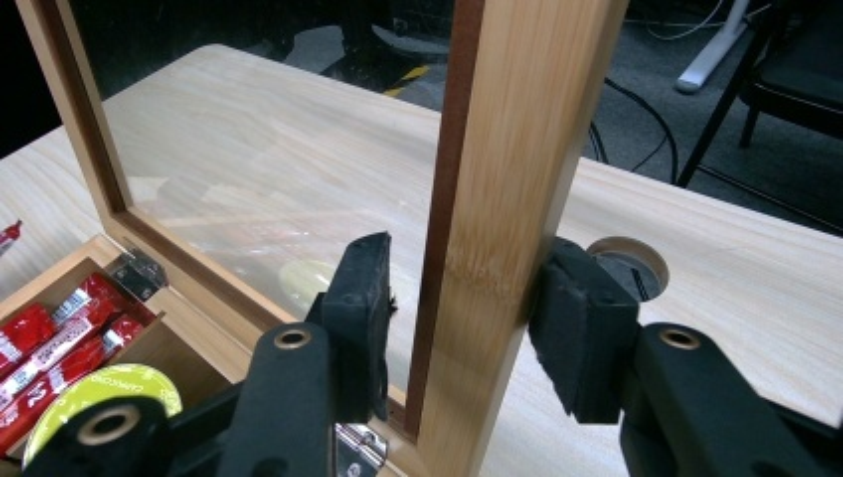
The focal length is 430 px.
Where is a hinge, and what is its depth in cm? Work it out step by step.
Position in the image: (138, 273)
Edges: (127, 290), (152, 259)
Apparent size = sqrt((152 - 127)^2 + (290 - 259)^2) = 40 px
Real size: about 1.8 cm
Depth = focal length * real size / apparent size = 430 * 1.8 / 40 = 19.4 cm
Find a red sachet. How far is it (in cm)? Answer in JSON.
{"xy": [22, 412], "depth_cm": 16.7}
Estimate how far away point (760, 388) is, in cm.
21.5
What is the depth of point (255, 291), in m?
0.205
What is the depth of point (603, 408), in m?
0.075
